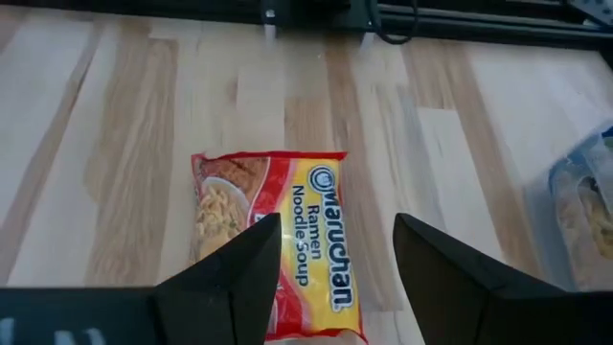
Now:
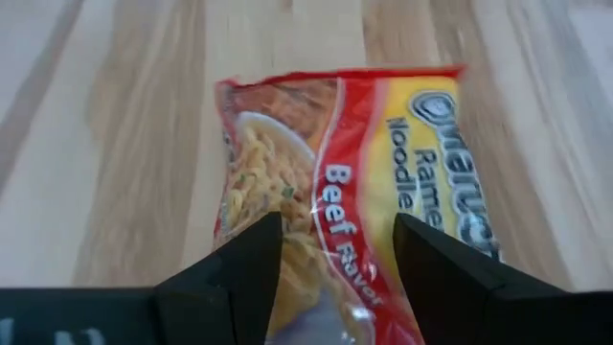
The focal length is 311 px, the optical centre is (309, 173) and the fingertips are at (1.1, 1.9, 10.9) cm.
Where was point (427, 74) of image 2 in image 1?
[321, 156]
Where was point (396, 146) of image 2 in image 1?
[295, 205]
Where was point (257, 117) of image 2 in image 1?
[217, 180]
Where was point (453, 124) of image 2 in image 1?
[332, 190]
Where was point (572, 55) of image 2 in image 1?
[415, 139]
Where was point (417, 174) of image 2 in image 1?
[308, 219]
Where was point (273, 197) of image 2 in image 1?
[224, 227]
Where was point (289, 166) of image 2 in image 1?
[235, 209]
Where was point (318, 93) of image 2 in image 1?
[254, 166]
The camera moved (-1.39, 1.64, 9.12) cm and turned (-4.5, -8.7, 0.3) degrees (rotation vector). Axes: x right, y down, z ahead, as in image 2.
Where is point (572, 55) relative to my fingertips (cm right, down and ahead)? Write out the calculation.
In image 1: (415, 139)
Lens distortion: small
Without the rotation = (415, 139) rotated by (4.5, 8.7, -0.3) degrees = (473, 110)
Disparity in x = 473 - 572 = -99 px
Pixels from centre = 473 - 309 = 164 px
Depth = (focal length * move right - pixels from centre * move ahead) / disparity = (311 * (-1.39) - 164 * 9.12) / (-99) = (-432.29 - 1495.68) / (-99) = -1927.97 / (-99) = 19.5 cm
Right of the camera ~ 16.7 cm
Down from the camera ~ -7.5 cm
Offset = (right, down, depth) - fingertips = (16.7, -7.5, 19.5) - (1.1, 1.9, 10.9) = (15.6, -9.4, 8.6) cm
Would the fingertips close on that exact spot? no
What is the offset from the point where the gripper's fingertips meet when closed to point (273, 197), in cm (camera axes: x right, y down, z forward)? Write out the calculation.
In image 1: (224, 227)
Lens distortion: too large to triangulate
Depth by eye ~ 11.5 cm
Right of the camera = (x - centre x) * depth / focal length = (273 - 309) * 11.5 / 311 = -1.3 cm
Down from the camera = (y - centre y) * depth / focal length = (197 - 173) * 11.5 / 311 = 0.9 cm
Offset = (right, down, depth) - fingertips = (-1.3, 0.9, 11.5) - (1.1, 1.9, 10.9) = (-2.4, -1.0, 0.6) cm
Would the fingertips close on that exact spot? maybe
